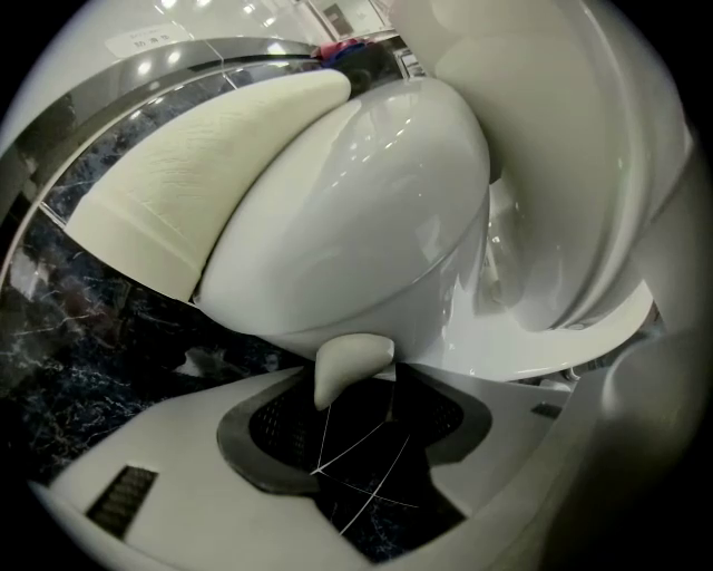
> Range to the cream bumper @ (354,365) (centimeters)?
About 7.1 cm
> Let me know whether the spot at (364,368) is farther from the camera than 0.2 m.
No
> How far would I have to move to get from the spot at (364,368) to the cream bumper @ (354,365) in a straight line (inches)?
About 0.2 in
